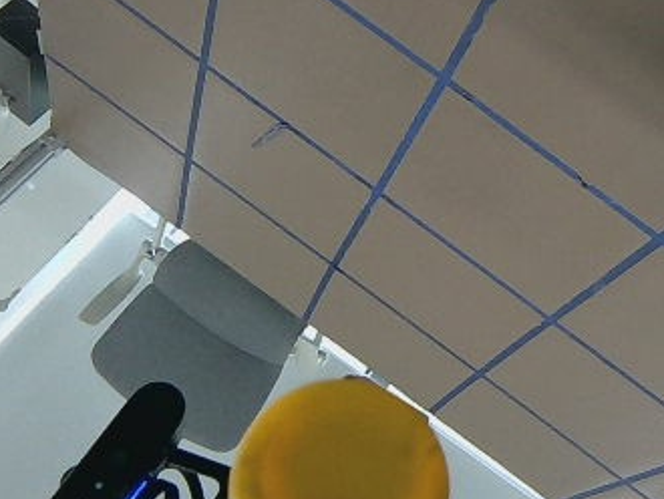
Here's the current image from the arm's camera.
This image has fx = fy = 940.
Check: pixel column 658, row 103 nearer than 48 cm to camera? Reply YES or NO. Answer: NO.
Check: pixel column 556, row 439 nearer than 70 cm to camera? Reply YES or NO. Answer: NO.
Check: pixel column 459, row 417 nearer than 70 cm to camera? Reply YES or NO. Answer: NO.
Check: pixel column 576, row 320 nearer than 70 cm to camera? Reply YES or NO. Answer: NO.
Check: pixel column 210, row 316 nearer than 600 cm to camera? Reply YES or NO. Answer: YES.
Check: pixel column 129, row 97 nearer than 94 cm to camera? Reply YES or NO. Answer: NO.
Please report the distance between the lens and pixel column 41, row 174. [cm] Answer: 151 cm.
